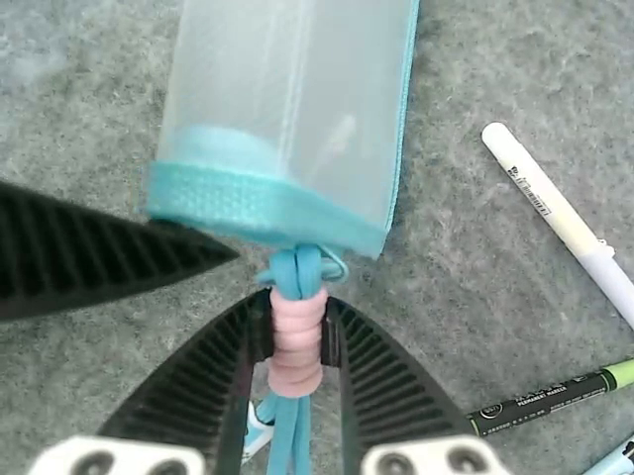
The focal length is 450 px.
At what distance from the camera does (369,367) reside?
103 millimetres

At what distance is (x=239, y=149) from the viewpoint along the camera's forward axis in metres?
0.12

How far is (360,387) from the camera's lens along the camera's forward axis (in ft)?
0.32

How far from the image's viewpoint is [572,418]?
0.679ft

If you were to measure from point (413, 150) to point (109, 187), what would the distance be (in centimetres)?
13.5

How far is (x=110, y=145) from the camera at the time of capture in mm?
192

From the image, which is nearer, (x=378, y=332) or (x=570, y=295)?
(x=378, y=332)

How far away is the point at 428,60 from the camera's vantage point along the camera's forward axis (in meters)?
0.21

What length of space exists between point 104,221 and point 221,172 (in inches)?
1.43

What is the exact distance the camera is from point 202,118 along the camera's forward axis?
127 millimetres

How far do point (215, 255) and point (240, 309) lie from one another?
1.6 cm

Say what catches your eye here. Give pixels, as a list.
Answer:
- pull cord (295, 346)

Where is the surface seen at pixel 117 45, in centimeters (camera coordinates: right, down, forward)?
(-9.0, -8.4, 19.5)

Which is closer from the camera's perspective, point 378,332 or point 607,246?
point 378,332

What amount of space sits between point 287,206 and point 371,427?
6.1 centimetres

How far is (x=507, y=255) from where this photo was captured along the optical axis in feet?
0.68

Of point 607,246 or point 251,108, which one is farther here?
point 607,246

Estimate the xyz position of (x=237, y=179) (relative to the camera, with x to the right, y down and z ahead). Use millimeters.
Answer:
(-23, -15, 118)
